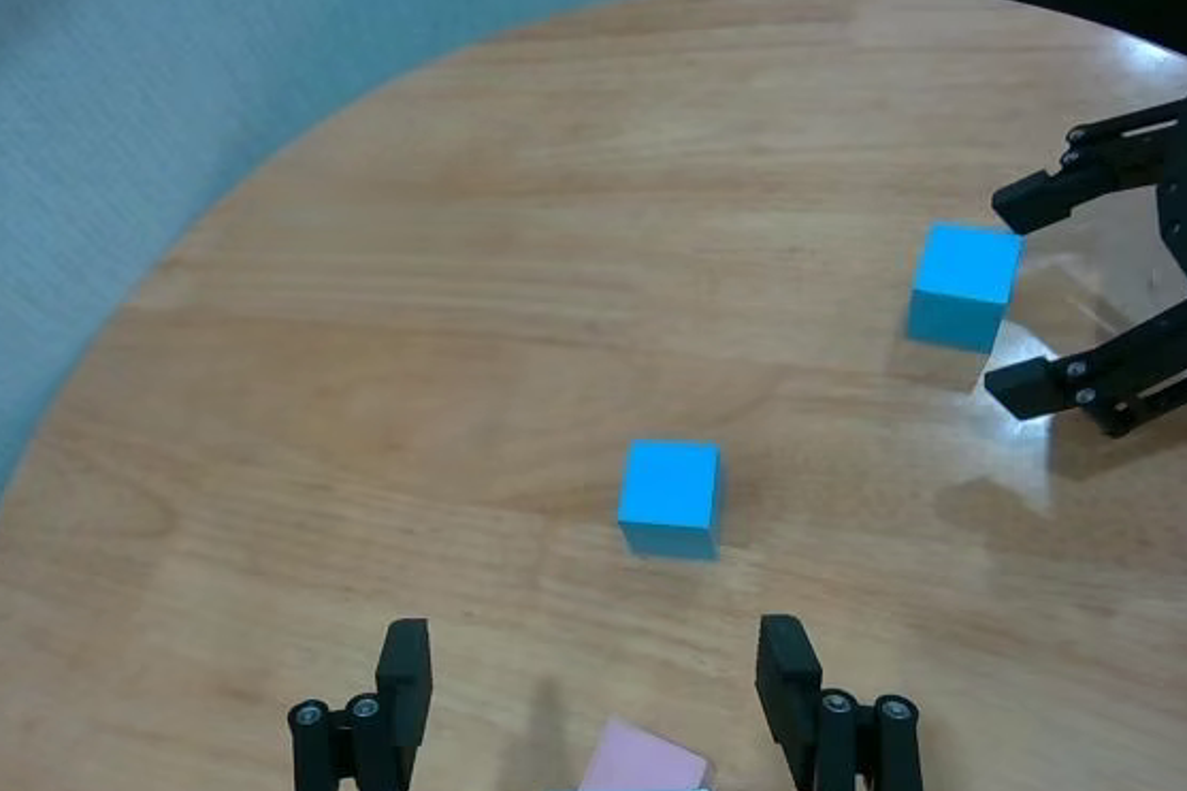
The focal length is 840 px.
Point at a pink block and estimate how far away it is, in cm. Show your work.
Position in the image: (640, 764)
Edges: (591, 757), (704, 757)
Size in the image = 704 - 591 = 113 px
True size: about 3.2 cm
Depth = focal length * true size / size in the image = 840 * 3.2 / 113 = 23.8 cm
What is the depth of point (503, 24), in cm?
63.6
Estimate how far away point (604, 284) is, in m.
0.36
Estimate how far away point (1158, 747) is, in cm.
22.9
